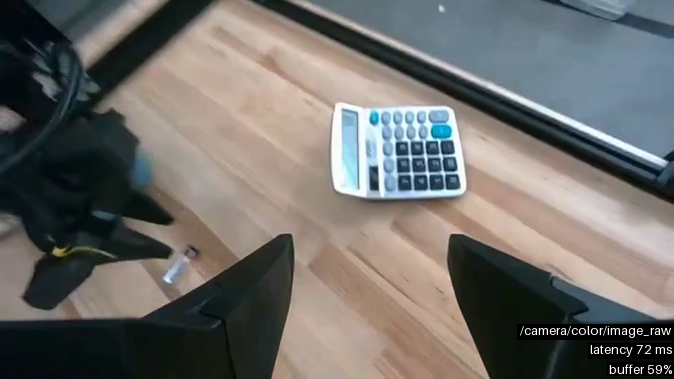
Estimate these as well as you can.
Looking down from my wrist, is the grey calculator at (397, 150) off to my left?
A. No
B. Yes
A.
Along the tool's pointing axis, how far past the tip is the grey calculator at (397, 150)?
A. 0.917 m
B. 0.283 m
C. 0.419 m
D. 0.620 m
B.
